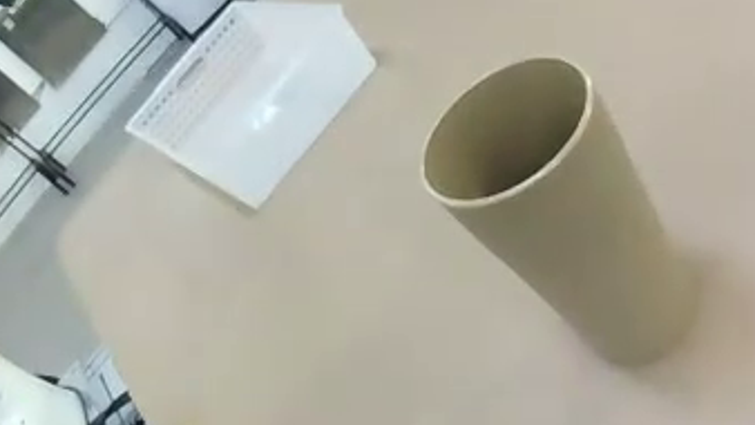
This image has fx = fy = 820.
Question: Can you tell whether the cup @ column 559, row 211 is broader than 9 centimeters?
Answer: no

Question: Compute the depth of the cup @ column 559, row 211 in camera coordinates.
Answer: 12.7 inches

